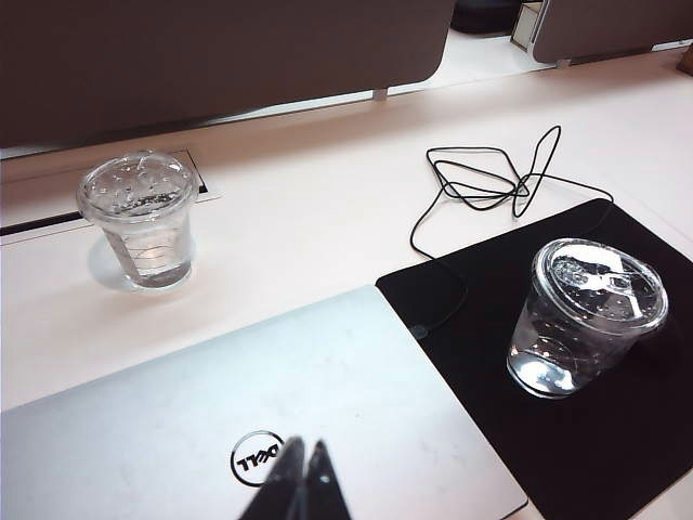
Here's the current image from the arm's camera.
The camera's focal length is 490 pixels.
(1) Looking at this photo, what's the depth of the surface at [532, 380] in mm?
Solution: 429
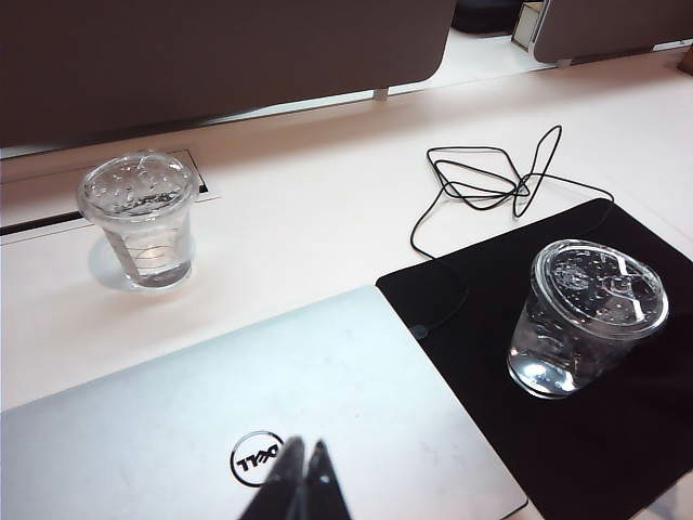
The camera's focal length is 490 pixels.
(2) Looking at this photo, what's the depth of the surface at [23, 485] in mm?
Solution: 330
